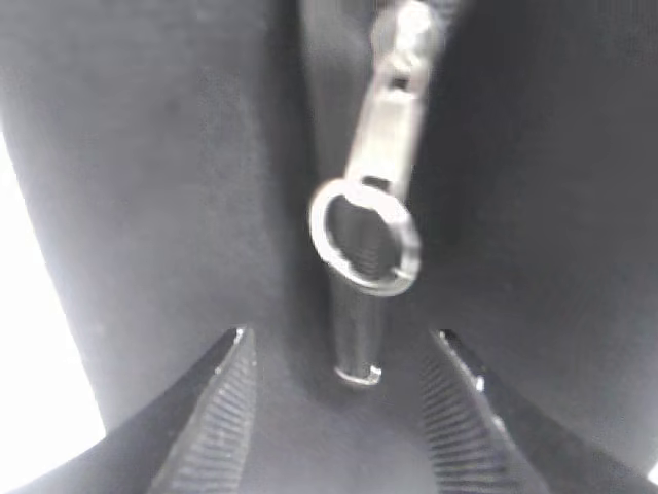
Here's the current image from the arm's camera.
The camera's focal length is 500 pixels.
The distance between the lens and the surface at 524,475 is 6cm.
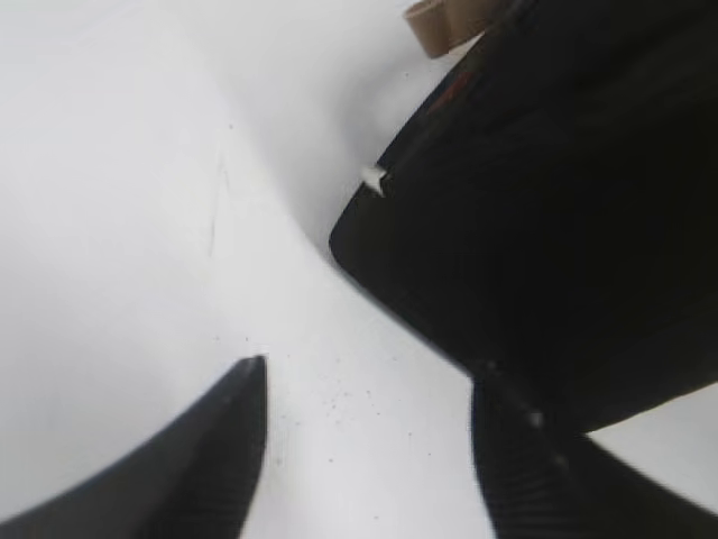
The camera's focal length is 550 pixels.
The distance between the lens and the surface at 366,110 is 25cm.
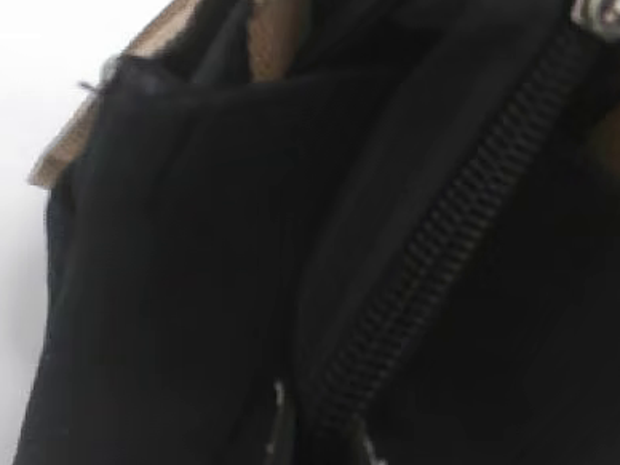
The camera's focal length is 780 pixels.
The distance between the lens and the surface at 23,160 is 27cm.
